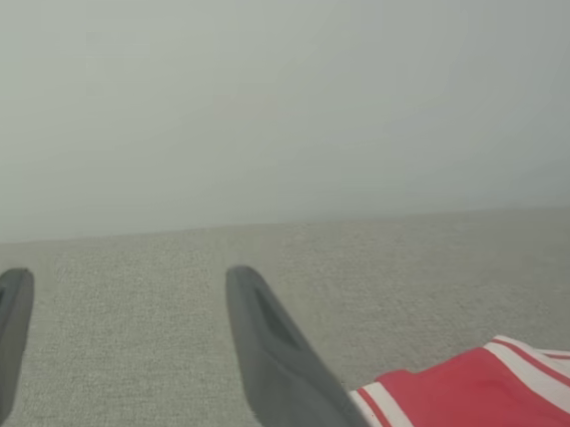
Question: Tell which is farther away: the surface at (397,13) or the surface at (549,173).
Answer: the surface at (549,173)

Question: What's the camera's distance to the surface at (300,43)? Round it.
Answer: 0.57 metres

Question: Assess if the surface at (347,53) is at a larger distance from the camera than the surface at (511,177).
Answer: no

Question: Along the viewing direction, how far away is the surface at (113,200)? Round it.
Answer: 0.60 metres

